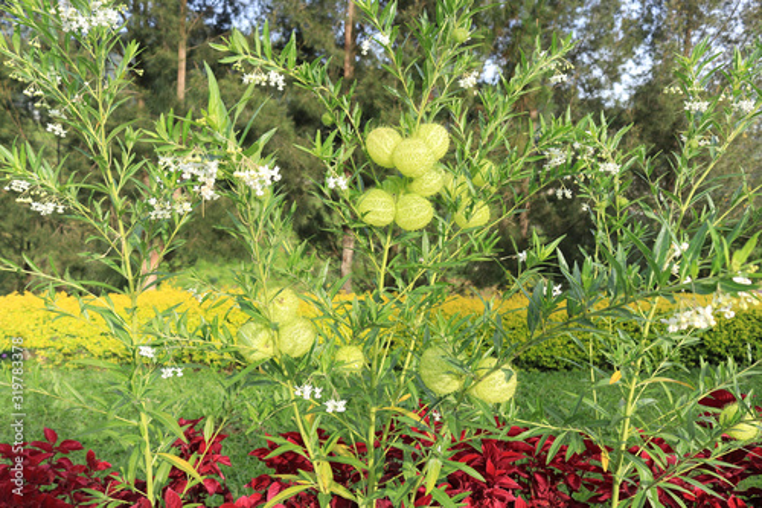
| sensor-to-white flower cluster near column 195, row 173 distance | 848 millimeters |
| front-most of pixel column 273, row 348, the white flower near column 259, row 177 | The white flower near column 259, row 177 |
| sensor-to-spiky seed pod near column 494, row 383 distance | 920 millimeters |
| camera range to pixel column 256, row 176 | 840 millimeters |
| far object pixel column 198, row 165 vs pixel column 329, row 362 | Pixel column 329, row 362 |
